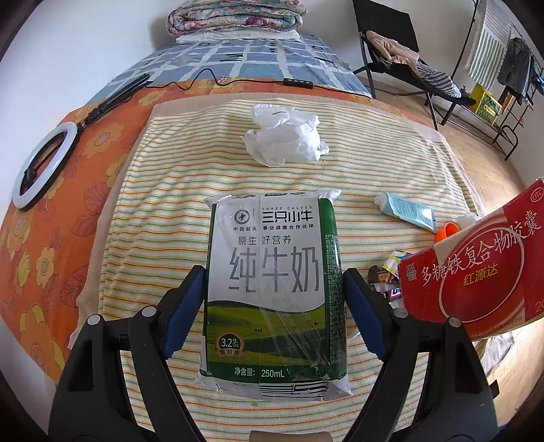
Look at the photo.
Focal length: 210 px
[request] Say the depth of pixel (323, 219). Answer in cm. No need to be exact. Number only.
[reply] 12
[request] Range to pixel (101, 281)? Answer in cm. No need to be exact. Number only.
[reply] 15
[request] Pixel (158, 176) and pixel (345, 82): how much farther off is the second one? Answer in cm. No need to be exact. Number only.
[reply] 29
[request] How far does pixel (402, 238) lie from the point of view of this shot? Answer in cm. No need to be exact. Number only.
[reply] 21
